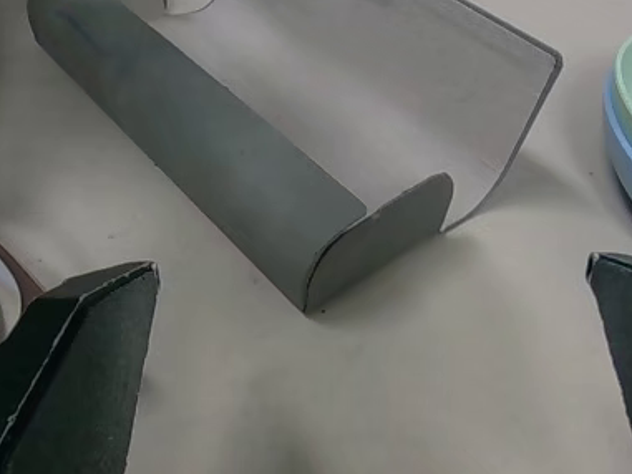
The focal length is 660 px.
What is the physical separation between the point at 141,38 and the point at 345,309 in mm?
103

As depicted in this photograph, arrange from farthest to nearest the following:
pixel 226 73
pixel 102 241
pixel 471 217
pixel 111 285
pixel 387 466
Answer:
1. pixel 226 73
2. pixel 471 217
3. pixel 102 241
4. pixel 387 466
5. pixel 111 285

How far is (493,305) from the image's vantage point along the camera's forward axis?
0.595 ft

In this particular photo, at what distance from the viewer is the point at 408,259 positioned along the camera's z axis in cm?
18.7

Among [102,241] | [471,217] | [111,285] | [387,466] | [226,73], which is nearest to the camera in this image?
[111,285]

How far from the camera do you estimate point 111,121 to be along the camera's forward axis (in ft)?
0.684

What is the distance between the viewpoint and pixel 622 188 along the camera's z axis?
0.232m

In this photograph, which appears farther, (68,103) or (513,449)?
(68,103)

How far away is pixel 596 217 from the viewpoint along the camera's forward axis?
216 mm

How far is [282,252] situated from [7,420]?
0.323ft

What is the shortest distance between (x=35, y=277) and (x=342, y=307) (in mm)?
77

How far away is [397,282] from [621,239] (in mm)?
82

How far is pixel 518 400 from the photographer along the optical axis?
6.31 inches

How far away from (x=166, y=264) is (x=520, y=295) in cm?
9.8

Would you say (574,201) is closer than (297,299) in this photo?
No

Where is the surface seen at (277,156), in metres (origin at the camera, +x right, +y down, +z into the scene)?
(-0.010, -0.020, 0.166)

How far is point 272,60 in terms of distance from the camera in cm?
25.2

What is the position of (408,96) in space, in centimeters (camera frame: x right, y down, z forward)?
(3.2, -4.8, 22.4)

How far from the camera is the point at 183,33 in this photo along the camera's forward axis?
252 mm

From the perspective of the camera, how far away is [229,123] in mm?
173

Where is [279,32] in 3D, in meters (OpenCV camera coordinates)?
(-0.015, -0.082, 0.259)

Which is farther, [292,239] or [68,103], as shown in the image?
[68,103]

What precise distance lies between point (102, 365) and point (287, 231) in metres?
0.080
